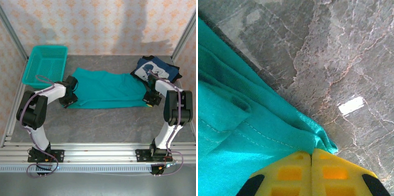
**Question:** Gripper needs to go left or right to reach the teal cloth at pixel (221,134)?
**Answer:** left

